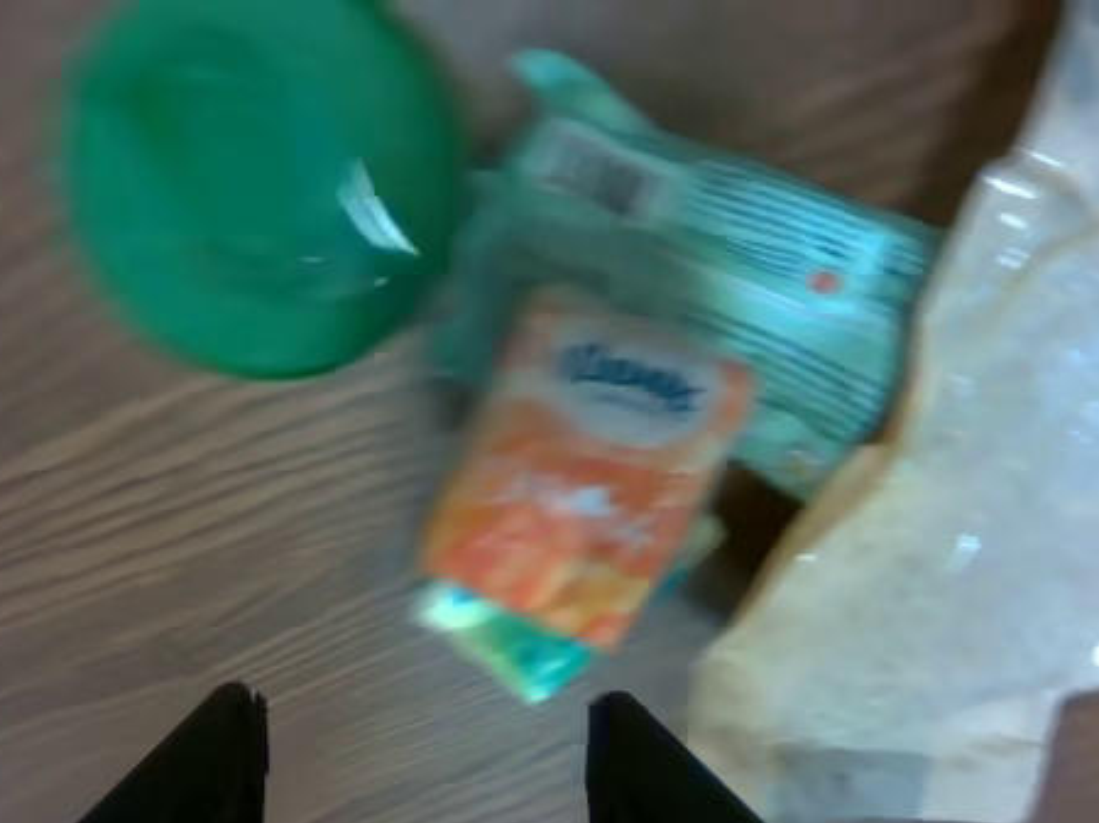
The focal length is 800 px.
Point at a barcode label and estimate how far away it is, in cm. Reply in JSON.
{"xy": [586, 167], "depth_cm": 17.8}
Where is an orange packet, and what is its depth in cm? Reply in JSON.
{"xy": [613, 412], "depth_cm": 16.8}
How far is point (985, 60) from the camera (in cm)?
18.4
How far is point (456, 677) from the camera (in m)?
0.263
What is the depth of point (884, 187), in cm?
19.6
